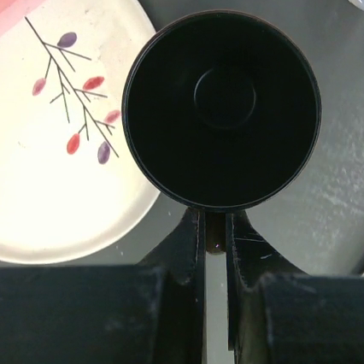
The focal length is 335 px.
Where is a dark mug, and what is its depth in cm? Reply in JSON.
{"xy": [221, 112], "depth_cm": 16.2}
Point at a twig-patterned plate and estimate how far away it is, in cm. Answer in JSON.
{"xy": [15, 164], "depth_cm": 21.4}
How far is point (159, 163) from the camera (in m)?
0.123
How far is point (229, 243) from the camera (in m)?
0.093
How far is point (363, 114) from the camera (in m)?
0.202
